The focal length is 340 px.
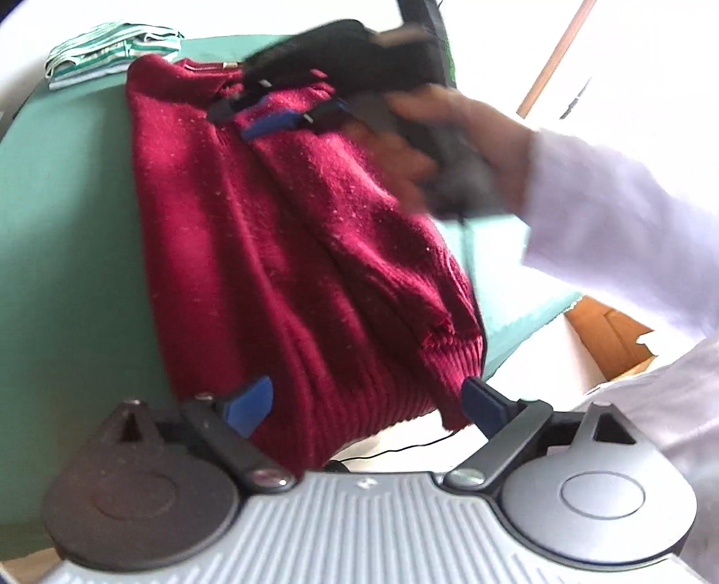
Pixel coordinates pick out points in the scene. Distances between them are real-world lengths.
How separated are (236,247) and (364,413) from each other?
13.4cm

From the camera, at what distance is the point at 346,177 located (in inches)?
10.35

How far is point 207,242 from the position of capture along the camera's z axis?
0.692ft

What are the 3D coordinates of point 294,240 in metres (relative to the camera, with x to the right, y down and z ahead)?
(-0.052, -0.044, 0.233)

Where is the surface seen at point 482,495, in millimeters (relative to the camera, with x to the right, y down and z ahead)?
(23, 38, 57)

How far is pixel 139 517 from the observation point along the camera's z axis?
4.2 cm

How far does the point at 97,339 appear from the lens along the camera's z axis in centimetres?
15.9

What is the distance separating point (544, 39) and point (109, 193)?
143.9 cm

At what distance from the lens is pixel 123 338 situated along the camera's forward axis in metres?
0.167

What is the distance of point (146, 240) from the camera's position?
0.199 metres

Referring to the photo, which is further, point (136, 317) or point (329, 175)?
point (329, 175)

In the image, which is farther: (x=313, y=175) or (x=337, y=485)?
(x=313, y=175)

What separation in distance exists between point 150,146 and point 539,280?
42.1 cm

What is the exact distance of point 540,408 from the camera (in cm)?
9.0

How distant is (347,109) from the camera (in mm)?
205

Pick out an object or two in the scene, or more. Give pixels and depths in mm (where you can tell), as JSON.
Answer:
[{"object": "white sleeve", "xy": [607, 216]}, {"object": "green table", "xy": [68, 225]}, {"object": "dark red knit sweater", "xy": [279, 252], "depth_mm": 225}, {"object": "folded green-and-white striped garment", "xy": [113, 50]}]

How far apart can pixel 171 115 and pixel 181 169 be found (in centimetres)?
10.8

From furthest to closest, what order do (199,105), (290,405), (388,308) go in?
(199,105), (388,308), (290,405)
